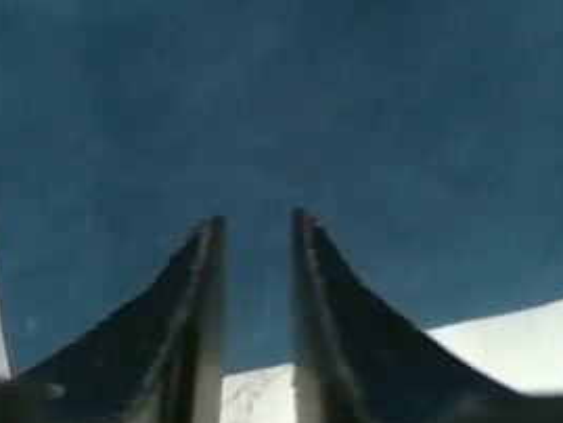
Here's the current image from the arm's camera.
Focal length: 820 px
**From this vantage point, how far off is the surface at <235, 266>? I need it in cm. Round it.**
21 cm.

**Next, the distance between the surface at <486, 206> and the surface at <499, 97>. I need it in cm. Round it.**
Around 3 cm, point to point.

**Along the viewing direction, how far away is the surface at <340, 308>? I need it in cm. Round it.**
About 10 cm.

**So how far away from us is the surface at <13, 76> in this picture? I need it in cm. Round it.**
Approximately 19 cm.

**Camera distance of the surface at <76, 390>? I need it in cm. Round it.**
8 cm from the camera.

